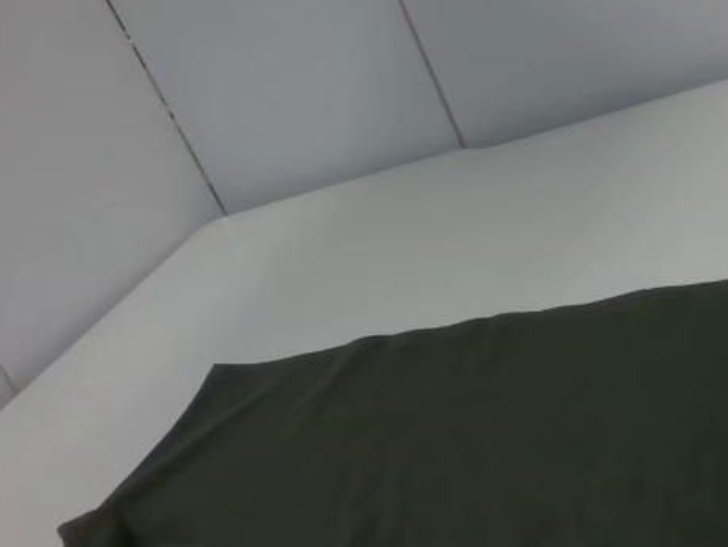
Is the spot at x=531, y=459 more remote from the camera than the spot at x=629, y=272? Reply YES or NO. NO
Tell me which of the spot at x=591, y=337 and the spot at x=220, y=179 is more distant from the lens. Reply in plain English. Of the spot at x=591, y=337 and the spot at x=220, y=179, the more distant from the viewpoint is the spot at x=220, y=179.
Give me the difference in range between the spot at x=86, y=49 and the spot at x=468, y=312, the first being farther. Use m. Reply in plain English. The range offset of the spot at x=86, y=49 beyond the spot at x=468, y=312 is 0.419 m.
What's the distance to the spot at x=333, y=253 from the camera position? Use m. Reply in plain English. From the look of it, the spot at x=333, y=253 is 0.930 m from the camera.
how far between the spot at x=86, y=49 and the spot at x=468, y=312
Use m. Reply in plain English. The spot at x=86, y=49 and the spot at x=468, y=312 sit about 0.648 m from each other.
